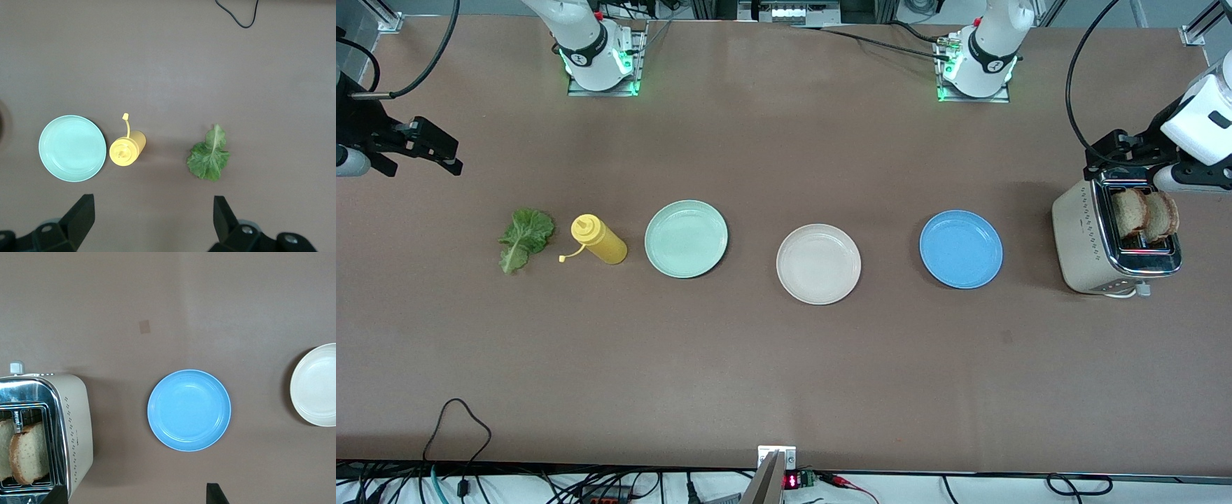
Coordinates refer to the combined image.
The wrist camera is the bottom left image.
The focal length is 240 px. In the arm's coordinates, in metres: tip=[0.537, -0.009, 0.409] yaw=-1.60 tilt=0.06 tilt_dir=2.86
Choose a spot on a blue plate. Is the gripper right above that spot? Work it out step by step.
Blue plate: at (189, 409)
Where the gripper would land: (151, 400)
Gap right in the picture ≈ 0.091 m
Gap up in the picture ≈ -0.026 m
Picture right, in the arm's axes = (cos(yaw), sin(yaw)) = (cos(-1.60), sin(-1.60)) = (-0.029, -1.000)
Picture up, in the arm's axes = (-sin(yaw), cos(yaw)) = (1.000, -0.029)
Move = gap right · picture right + gap up · picture up = 0.091 · (-0.029, -1.000) + (-0.026) · (1.000, -0.029) = (-0.029, -0.090) m
New position = tip + move = (0.537, -0.009) + (-0.029, -0.090) = (0.508, -0.099) m
Length of the move = √((-0.029)² + (-0.090)²) = 0.095 m
Lined up (within 0.02 m)? 0.095 ≥ 0.02, so no
